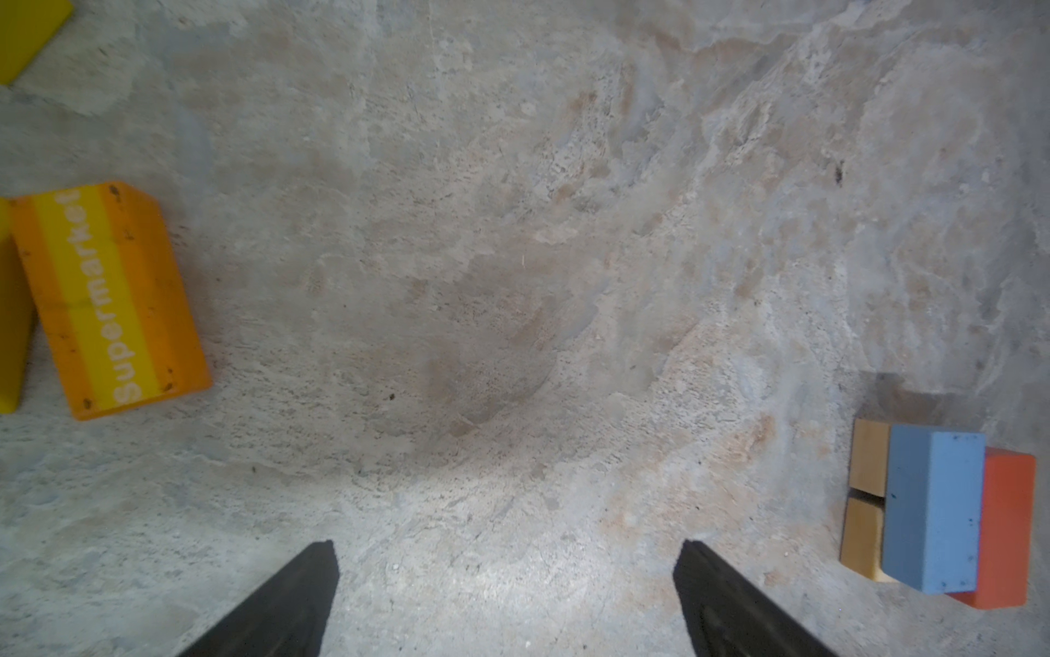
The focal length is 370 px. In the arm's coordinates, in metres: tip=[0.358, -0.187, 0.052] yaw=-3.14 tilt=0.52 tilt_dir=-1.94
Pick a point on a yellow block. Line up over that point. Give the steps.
Yellow block: at (96, 254)
Spot straight below the gripper: (480, 496)
Error right in the image ≈ -0.108 m
Error up in the image ≈ 0.076 m
Image right, in the arm's axes = (cos(yaw), sin(yaw)) = (cos(-3.14), sin(-3.14)) = (-1.000, -0.002)
Image up, in the arm's axes = (-sin(yaw), cos(yaw)) = (0.002, -1.000)
Move = error right * image right + error up * image up = -0.108 * (-1.000, -0.002) + 0.076 * (0.002, -1.000) = (0.108, -0.076) m
Goal = tip + move = (0.358, -0.187) + (0.108, -0.076) = (0.466, -0.263) m
Distance to move = sqrt(0.108^2 + (-0.076)^2) = 0.132 m
Lined up already (within 0.02 m)? 0.132 >= 0.02, so no
